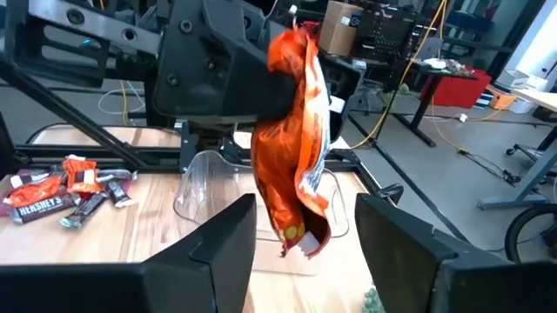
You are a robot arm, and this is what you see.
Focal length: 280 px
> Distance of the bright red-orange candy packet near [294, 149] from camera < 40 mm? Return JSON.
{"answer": false}
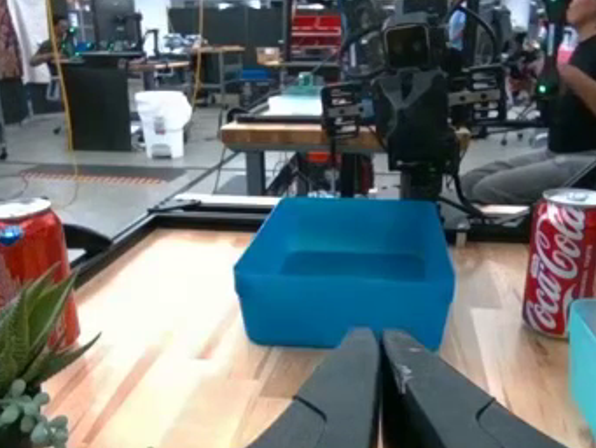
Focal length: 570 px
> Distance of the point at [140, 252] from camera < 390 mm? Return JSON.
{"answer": false}
